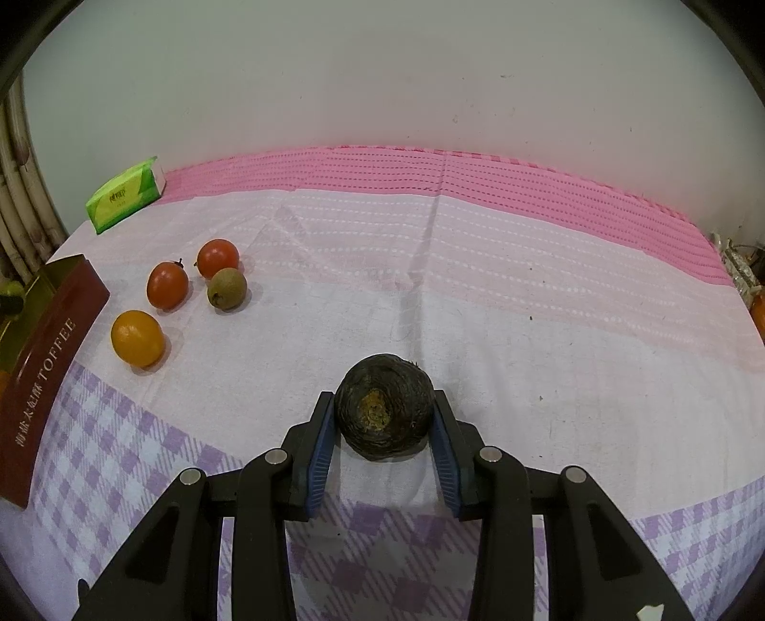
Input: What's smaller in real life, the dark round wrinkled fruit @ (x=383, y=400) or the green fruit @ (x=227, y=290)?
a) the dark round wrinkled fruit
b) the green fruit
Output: b
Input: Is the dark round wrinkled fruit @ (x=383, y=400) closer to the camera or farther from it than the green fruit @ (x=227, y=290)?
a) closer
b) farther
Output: a
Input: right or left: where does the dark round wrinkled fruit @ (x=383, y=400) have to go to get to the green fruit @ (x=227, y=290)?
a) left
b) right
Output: a
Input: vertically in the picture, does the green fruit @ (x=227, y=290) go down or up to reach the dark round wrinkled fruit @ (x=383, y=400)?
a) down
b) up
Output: a
